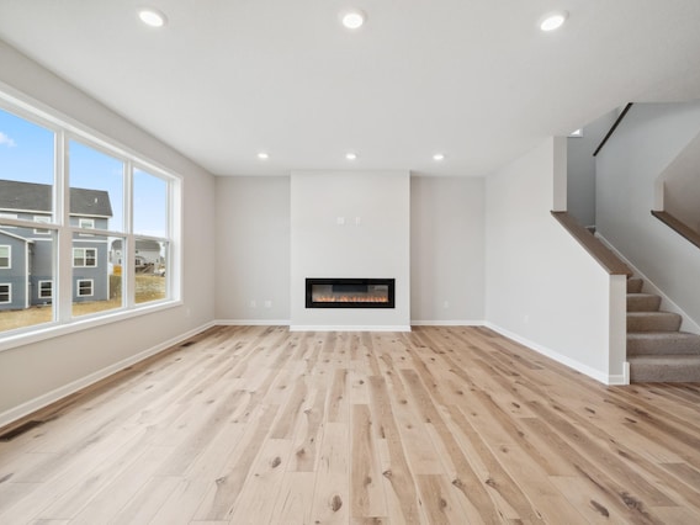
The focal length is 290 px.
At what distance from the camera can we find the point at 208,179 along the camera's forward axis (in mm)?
5124

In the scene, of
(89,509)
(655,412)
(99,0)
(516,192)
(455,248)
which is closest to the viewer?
(89,509)

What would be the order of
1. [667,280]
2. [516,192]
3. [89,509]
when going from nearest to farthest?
[89,509] → [667,280] → [516,192]

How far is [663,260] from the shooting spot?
3448 mm

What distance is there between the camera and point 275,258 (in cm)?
534

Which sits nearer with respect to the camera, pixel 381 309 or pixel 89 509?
pixel 89 509

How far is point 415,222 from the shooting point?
5.34 meters

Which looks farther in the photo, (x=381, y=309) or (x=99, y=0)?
(x=381, y=309)

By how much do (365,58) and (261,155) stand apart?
8.32 feet

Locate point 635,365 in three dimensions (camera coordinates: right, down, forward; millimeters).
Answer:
(2759, 993, 2780)

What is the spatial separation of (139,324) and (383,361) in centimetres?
288

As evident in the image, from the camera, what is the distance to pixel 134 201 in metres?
3.54

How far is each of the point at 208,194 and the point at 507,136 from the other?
4685mm

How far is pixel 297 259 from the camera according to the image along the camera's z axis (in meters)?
4.95

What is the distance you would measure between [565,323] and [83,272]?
5.13m

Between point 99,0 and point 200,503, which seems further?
point 99,0

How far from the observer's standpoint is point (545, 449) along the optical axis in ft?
5.84

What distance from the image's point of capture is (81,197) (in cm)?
282

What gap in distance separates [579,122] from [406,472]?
3.73 metres

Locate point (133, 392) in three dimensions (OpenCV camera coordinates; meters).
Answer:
(-1.89, 1.13, 2.55)

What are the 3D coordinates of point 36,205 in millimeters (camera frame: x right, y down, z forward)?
(-2561, -469, 2395)

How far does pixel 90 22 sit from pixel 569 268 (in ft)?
15.2

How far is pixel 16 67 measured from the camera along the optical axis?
2.16 meters
